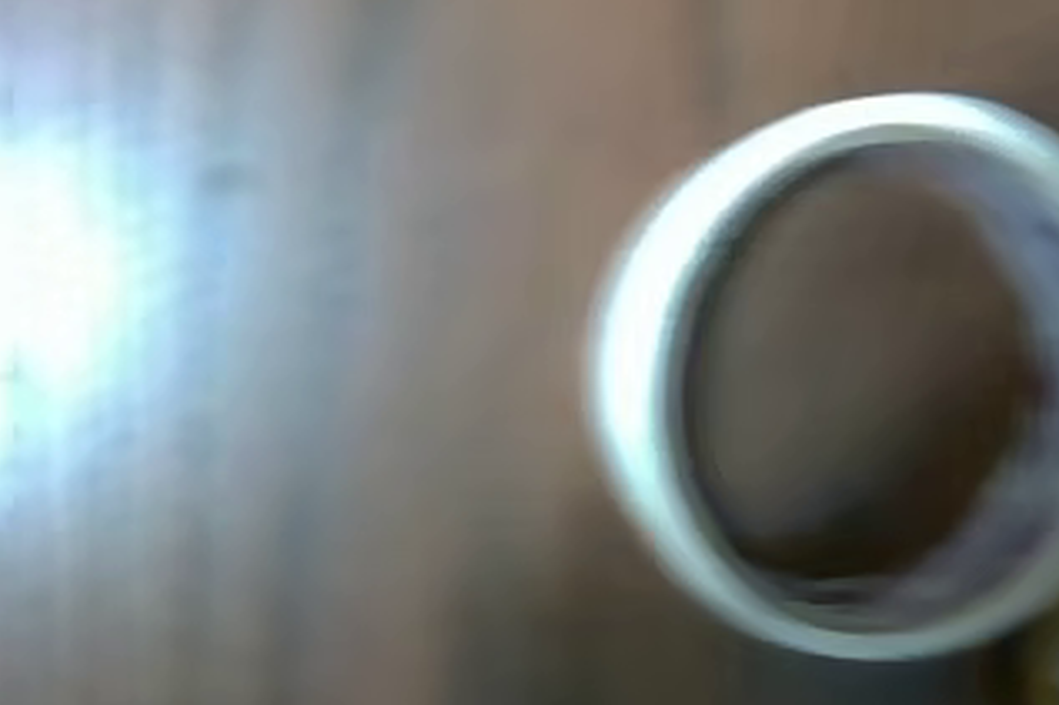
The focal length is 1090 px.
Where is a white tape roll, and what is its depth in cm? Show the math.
Position in the image: (1050, 218)
Edges: (880, 98), (880, 656)
Apparent size = 656 - 98 = 558 px
True size: about 8.9 cm
Distance from the camera = focal length * true size / apparent size = 1090 * 8.9 / 558 = 17.4 cm
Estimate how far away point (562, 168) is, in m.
0.18
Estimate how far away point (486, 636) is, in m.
0.19
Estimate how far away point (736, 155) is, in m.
0.16
